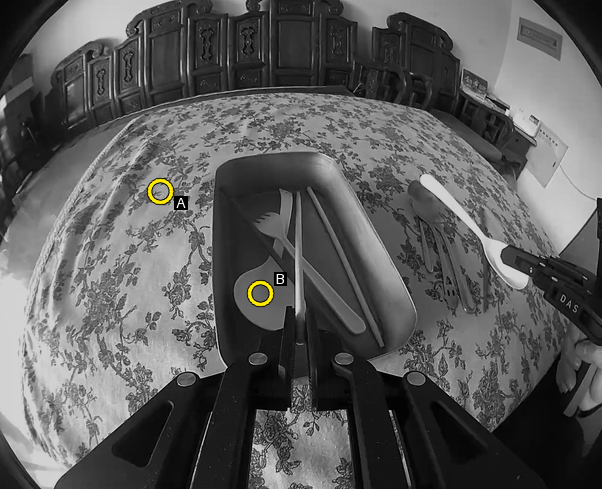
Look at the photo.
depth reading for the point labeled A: 0.267 m.
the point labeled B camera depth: 0.165 m.
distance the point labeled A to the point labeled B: 0.225 m.
